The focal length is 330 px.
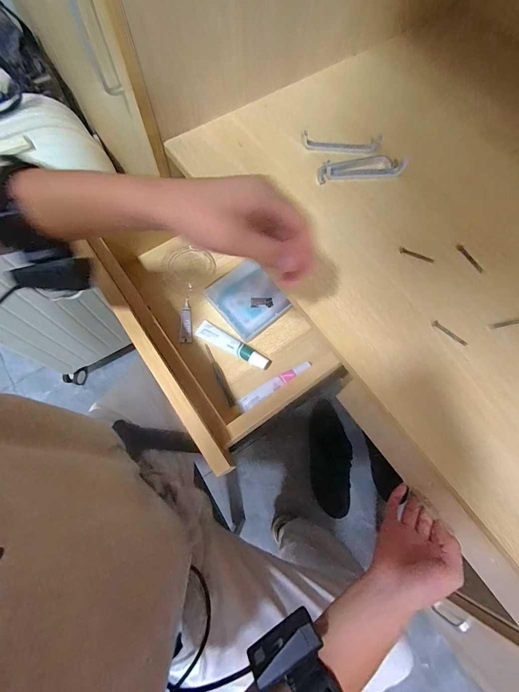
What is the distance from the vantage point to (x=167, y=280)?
52.5cm

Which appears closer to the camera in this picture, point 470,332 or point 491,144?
point 470,332

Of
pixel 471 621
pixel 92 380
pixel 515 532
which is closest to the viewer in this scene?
pixel 515 532

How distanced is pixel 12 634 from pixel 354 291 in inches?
14.46

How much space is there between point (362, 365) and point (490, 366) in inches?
5.15

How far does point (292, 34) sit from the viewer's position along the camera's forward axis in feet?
1.432

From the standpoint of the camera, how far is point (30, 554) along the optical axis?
195 millimetres

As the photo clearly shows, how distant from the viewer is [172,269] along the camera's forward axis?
534mm

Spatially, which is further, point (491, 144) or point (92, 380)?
point (92, 380)

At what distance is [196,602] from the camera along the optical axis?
0.427 m

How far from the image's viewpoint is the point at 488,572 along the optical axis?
0.372 meters

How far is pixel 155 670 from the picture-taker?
229 mm

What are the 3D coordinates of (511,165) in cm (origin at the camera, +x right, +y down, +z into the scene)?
(33.1, -23.6, 42.8)

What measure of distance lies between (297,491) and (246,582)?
1.608ft

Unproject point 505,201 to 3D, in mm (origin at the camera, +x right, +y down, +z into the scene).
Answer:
(305, -179, 405)

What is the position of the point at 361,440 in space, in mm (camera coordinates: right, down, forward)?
(316, 293, 1014)

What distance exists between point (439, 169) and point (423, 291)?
7.29 inches

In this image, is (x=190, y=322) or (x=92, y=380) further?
(x=92, y=380)

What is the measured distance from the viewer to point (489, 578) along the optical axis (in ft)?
1.255

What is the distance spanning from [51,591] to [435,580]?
35.5 cm

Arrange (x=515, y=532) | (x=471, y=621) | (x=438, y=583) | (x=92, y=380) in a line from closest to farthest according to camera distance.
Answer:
(x=515, y=532) < (x=438, y=583) < (x=471, y=621) < (x=92, y=380)

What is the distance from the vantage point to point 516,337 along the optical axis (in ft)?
1.140

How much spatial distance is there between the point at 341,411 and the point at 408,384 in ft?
2.461
